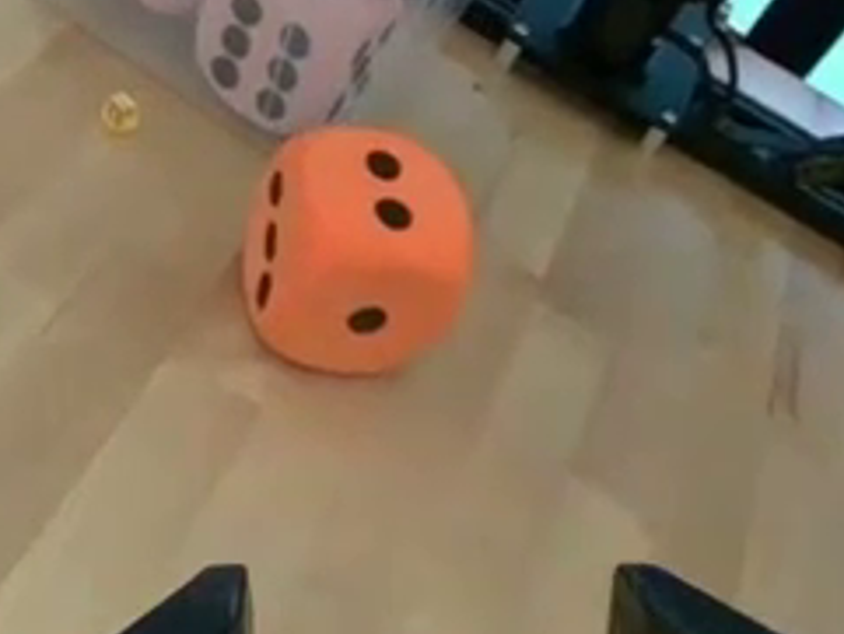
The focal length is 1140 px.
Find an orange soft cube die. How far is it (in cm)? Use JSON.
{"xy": [362, 232], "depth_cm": 45.4}
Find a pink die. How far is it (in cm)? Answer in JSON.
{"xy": [299, 1], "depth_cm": 52.8}
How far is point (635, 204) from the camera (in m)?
0.669
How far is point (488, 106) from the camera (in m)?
0.672
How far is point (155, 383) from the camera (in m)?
0.468
